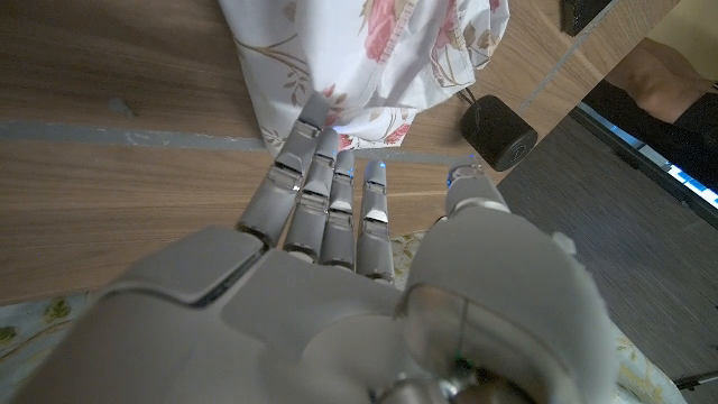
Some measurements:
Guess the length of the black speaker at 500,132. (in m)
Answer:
0.120 m
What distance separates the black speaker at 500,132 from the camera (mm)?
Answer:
395 mm
